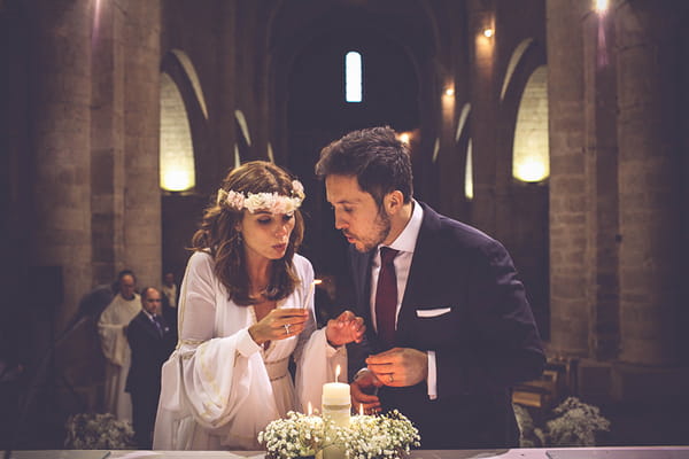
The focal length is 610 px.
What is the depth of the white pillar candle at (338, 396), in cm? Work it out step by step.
Edges: (337, 364), (337, 426)
Real size ≈ 17.8 cm
Size in the image = 426 − 364 = 62 px
Depth = focal length × real size ÷ size in the image = 610 × 17.8 ÷ 62 = 175.1 cm
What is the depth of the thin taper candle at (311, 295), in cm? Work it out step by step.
Edges: (318, 278), (302, 308)
Real size ≈ 14.0 cm
Size in the image = √((318 − 302)² + (308 − 278)²) = 34 px
Depth = focal length × real size ÷ size in the image = 610 × 14.0 ÷ 34 = 251.2 cm
